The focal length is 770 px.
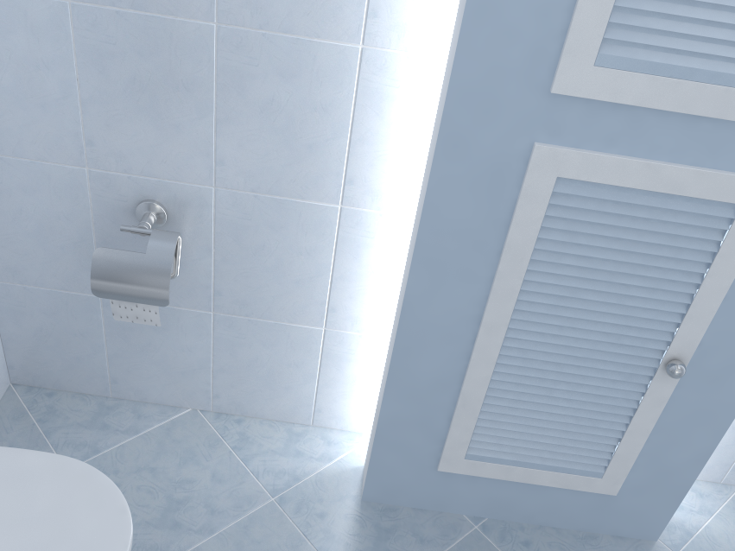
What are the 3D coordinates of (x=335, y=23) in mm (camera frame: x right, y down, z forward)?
(-54, -428, 1297)

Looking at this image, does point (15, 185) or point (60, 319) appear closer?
point (15, 185)

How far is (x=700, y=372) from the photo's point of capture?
1465mm

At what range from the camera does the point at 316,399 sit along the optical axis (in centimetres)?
187

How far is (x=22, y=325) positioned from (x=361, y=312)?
799 millimetres

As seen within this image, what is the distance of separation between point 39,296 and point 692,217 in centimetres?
137

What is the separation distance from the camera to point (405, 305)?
55.6 inches

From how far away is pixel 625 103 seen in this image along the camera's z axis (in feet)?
3.71

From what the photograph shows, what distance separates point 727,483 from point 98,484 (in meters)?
1.54

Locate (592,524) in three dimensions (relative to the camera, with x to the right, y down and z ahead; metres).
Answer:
(0.52, 0.58, 1.78)

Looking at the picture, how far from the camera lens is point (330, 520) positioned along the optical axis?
173 cm

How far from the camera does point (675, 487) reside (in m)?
1.68

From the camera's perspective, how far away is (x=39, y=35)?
53.0 inches

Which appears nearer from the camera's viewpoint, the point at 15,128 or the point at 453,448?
the point at 15,128

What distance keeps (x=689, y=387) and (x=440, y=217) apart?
24.7 inches

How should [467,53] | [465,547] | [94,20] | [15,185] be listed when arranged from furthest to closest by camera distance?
1. [465,547]
2. [15,185]
3. [94,20]
4. [467,53]

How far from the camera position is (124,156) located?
4.88 ft

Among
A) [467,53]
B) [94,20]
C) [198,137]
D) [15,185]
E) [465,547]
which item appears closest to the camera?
[467,53]

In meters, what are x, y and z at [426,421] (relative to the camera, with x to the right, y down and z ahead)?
(0.12, 0.31, 1.60)

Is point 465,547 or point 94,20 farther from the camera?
point 465,547

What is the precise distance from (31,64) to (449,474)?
119cm

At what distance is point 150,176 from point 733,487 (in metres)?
1.61

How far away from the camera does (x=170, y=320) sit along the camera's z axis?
175 cm
